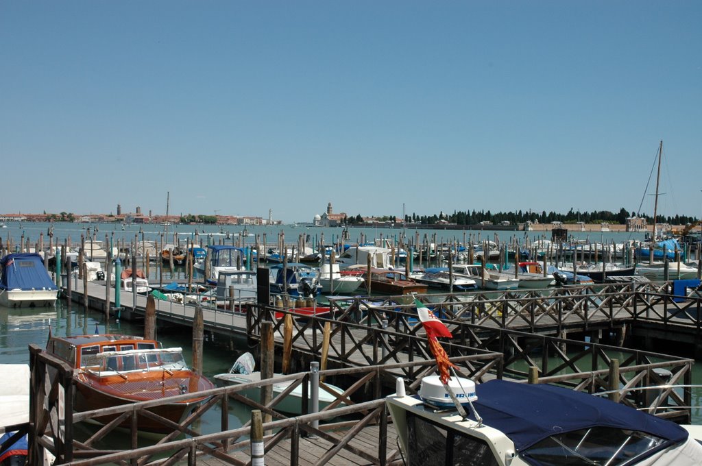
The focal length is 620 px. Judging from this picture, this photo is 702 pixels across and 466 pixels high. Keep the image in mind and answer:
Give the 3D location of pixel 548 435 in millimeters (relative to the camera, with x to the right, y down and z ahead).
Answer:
(1849, 1901, 5797)

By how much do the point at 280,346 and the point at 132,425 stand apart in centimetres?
1015

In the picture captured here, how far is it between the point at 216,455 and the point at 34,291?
3191cm

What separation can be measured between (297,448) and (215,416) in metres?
9.08

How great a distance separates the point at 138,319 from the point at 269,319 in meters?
13.9

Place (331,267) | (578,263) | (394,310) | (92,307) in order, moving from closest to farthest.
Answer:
(394,310)
(92,307)
(331,267)
(578,263)

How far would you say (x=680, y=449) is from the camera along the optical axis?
634 cm

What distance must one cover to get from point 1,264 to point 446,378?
124ft

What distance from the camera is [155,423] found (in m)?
13.3

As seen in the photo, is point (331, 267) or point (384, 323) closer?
point (384, 323)

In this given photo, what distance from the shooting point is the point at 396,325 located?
17.5 m

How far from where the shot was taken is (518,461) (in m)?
5.53

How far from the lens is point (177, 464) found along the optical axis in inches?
459

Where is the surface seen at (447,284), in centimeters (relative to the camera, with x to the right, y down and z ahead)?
(735, 390, 4716)

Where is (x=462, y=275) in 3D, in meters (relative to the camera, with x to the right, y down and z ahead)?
(8.79, 3.38, 48.75)

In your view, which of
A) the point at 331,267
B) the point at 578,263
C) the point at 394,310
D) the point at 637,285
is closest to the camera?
the point at 394,310

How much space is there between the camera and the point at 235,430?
287 inches

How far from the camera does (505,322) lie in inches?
795

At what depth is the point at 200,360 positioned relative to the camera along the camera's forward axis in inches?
698

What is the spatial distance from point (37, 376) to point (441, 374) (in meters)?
4.45

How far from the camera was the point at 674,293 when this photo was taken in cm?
2630

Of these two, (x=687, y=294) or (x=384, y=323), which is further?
(x=687, y=294)

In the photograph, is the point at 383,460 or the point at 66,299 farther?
the point at 66,299
